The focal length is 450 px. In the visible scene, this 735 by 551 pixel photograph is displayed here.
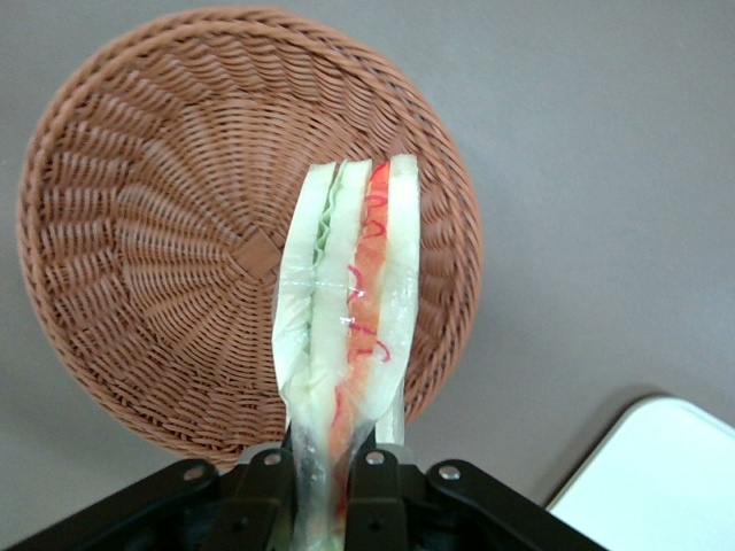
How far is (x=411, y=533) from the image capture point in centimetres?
10.7

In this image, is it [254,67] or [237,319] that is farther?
[237,319]

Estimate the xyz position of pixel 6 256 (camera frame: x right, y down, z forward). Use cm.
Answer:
(-28.0, -1.9, 34.1)

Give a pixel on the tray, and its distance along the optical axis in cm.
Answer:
(659, 478), 35.4 cm

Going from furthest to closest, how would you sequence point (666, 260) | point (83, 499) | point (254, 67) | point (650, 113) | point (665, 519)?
point (83, 499), point (665, 519), point (666, 260), point (650, 113), point (254, 67)

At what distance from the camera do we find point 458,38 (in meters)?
0.290

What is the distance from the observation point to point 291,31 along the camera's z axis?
241 mm

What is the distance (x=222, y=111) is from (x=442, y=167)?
15.3 cm

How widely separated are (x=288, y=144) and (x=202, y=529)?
24.3cm

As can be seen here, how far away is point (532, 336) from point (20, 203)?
35.6cm

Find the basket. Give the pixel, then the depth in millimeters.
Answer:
(149, 254), 319 millimeters

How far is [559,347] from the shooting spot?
1.099ft

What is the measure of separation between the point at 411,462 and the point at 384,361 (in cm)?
3.0

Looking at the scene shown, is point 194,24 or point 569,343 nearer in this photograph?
point 194,24

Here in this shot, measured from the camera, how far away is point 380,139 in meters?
0.284

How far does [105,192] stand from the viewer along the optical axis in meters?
0.304

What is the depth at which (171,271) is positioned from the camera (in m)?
0.321

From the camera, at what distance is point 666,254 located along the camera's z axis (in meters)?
0.315

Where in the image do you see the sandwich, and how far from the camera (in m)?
(351, 311), 0.142 m

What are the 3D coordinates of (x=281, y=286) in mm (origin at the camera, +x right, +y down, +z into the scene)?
(-30, 2, 150)
